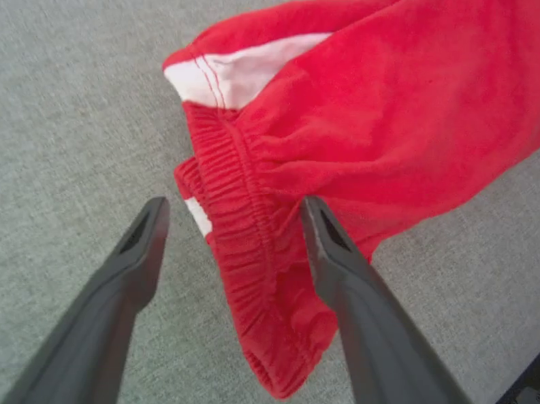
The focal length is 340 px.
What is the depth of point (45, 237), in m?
0.137
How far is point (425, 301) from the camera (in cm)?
15.7
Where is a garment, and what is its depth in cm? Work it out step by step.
Pixel: (370, 99)
Edge pixels: (255, 12), (444, 211)
Size in the image = sqrt((444 - 255)^2 + (211 - 12)^2) = 274 px
Physical size: about 13.0 cm
Distance = focal length * physical size / size in the image = 340 * 13.0 / 274 = 16.1 cm
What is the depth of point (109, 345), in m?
0.063
